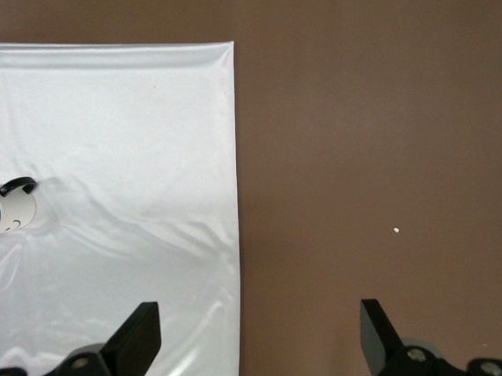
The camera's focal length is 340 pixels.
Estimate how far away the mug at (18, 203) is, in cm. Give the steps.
Actual span ≈ 9.5 cm
Endpoints: (18, 178), (18, 229)
Apparent span = 229 - 178 = 51 px
Distance = focal length × actual span / apparent span = 340 × 9.5 / 51 = 63.3 cm
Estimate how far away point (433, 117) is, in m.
0.639
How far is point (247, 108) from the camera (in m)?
0.640
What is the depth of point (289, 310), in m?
0.669
